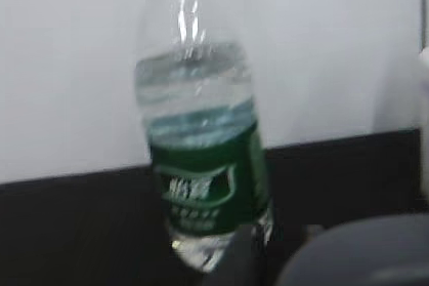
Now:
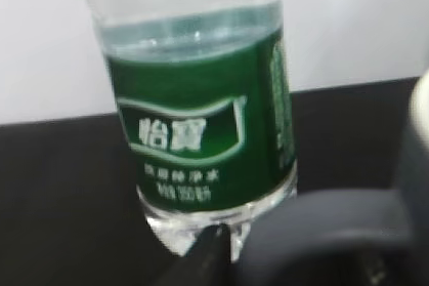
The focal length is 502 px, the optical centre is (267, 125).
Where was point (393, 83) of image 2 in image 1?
[348, 139]
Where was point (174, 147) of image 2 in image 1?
[192, 196]
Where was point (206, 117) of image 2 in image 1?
[211, 177]
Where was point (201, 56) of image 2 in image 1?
[208, 143]
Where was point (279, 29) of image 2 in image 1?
[254, 121]
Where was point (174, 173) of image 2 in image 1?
[192, 212]
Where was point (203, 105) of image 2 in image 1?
[209, 170]
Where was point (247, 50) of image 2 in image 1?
[235, 138]
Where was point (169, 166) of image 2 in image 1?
[188, 208]
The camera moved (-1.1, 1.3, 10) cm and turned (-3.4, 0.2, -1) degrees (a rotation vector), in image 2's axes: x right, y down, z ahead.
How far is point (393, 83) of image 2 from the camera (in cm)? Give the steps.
In image 1: (348, 139)
Lens distortion: small
Corrected for the turn = (348, 139) rotated by (3.4, -0.2, 1) degrees = (346, 111)
Parallax in x = 346 − 393 = -47 px
Pixels from centre = 346 − 267 = 79 px
Depth = (focal length × move right − pixels from centre × move ahead) ÷ parallax = (502 × (-1.1) − 79 × 10) ÷ (-47) = (-552.2 − 790) ÷ (-47) = -1342.2 ÷ (-47) = 28.6 cm
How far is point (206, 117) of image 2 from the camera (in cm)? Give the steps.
In image 1: (211, 177)
Lens distortion: small
Corrected for the turn = (211, 177) rotated by (3.4, -0.2, 1) degrees = (209, 146)
Parallax in y = 146 − 117 = 29 px
Pixels from centre = 146 − 125 = 21 px
Depth = (focal length × move down − pixels from centre × move ahead) ÷ parallax = (502 × 1.3 − 21 × 10) ÷ 29 = (652.6 − 210) ÷ 29 = 442.6 ÷ 29 = 15.3 cm
